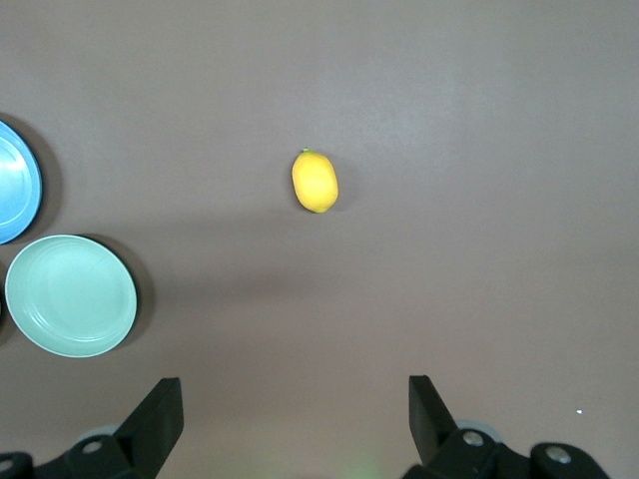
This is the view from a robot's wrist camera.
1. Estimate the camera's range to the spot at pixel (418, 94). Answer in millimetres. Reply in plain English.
From where the picture was taken, the spot at pixel (418, 94) is about 555 millimetres away.
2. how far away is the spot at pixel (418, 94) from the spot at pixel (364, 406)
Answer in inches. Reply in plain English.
The vector from the spot at pixel (364, 406) to the spot at pixel (418, 94) has a length of 20.1 inches.
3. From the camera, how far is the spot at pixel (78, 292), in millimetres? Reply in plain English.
In this image, the depth of the spot at pixel (78, 292) is roughly 609 millimetres.
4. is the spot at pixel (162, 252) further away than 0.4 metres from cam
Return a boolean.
True
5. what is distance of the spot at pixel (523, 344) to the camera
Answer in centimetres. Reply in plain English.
From the lens, the spot at pixel (523, 344) is about 63.3 centimetres away.
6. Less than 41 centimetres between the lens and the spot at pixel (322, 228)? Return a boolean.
False
